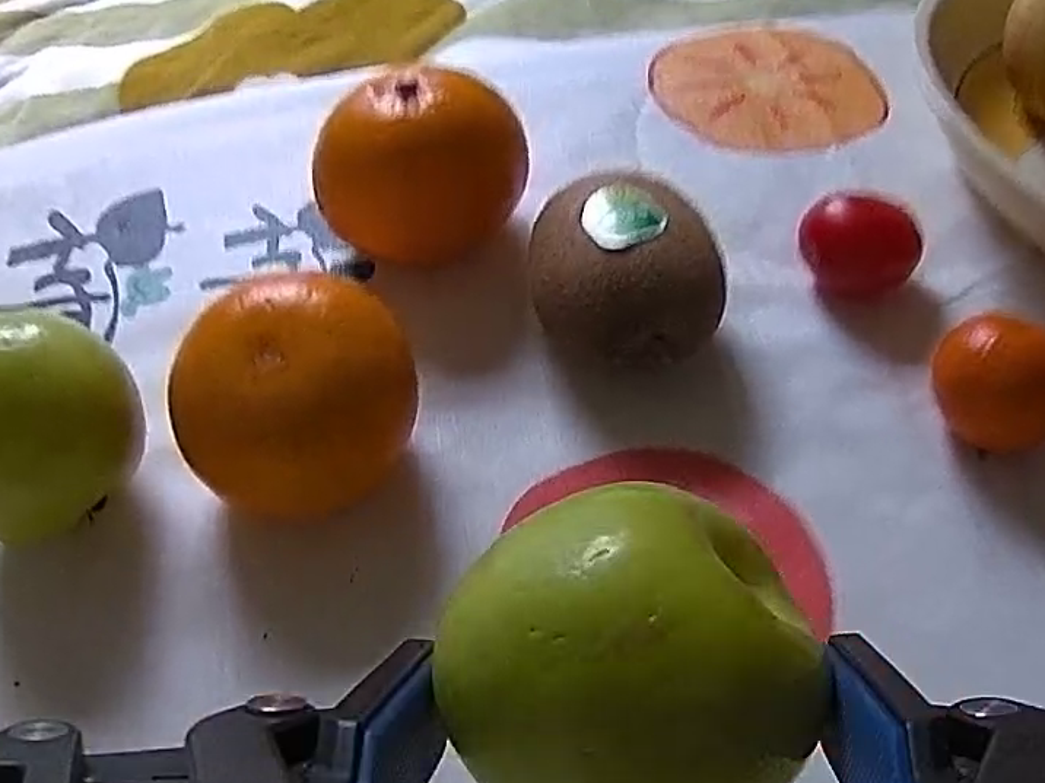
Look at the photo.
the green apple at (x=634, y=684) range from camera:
12 cm
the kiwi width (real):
5 cm
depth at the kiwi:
26 cm
